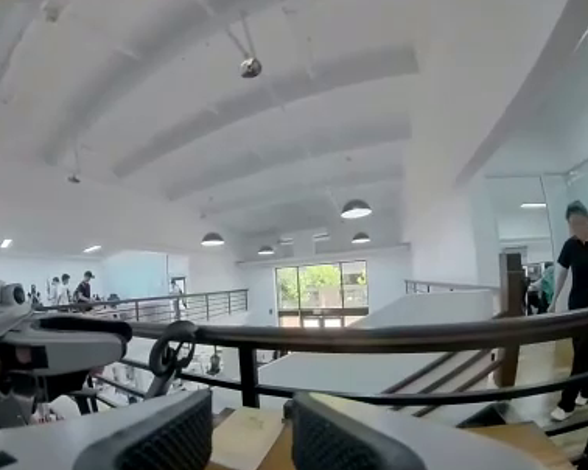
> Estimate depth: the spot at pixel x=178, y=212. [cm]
557.2 centimeters.
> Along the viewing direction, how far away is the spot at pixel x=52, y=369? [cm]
10.2 centimeters.
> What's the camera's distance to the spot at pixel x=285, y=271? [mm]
6350 millimeters.
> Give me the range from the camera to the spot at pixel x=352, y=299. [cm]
621.7 centimeters.
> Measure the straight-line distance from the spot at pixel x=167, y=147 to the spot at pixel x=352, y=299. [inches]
220.9 inches.
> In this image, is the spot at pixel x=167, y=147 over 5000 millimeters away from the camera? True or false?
False.
